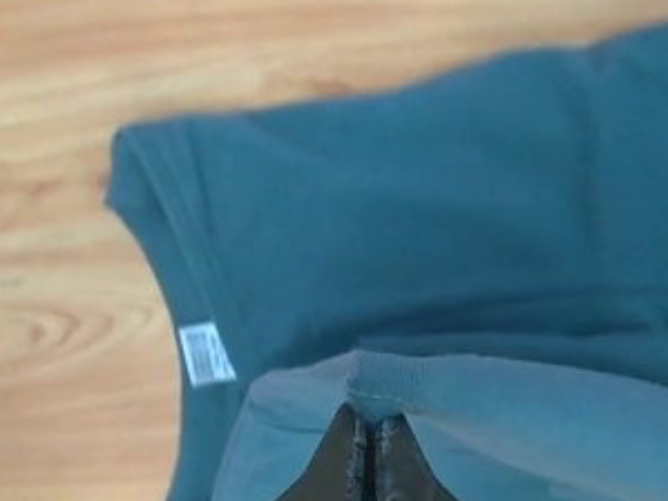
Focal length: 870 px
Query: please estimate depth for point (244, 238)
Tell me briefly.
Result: The estimated depth of point (244, 238) from the camera is 38.5 centimetres.
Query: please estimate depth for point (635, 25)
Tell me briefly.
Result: The estimated depth of point (635, 25) from the camera is 37.7 centimetres.
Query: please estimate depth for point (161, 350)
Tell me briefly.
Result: The estimated depth of point (161, 350) from the camera is 40.0 centimetres.
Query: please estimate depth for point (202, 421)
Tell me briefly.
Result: The estimated depth of point (202, 421) from the camera is 39.3 centimetres.
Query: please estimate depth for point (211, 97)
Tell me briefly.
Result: The estimated depth of point (211, 97) from the camera is 40.5 centimetres.
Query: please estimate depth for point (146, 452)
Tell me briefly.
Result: The estimated depth of point (146, 452) from the camera is 39.8 centimetres.
